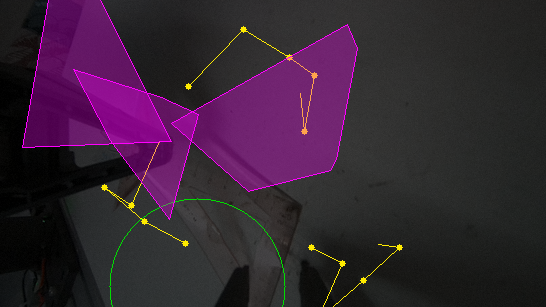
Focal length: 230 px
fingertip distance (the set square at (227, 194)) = 59 millimetres.
